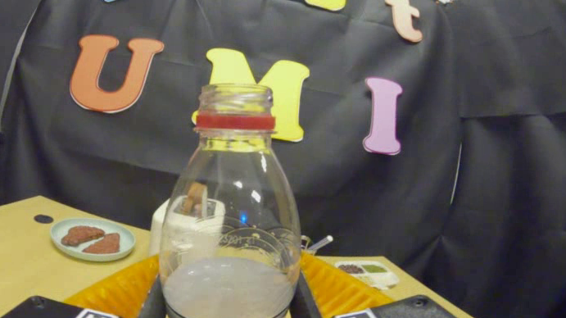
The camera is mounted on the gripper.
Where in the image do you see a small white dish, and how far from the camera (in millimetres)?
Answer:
(x=369, y=270), 628 mm
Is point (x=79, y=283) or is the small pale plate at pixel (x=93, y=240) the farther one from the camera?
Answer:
I think the small pale plate at pixel (x=93, y=240).
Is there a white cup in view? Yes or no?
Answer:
yes
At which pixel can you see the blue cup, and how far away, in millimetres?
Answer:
I can't see the blue cup here.
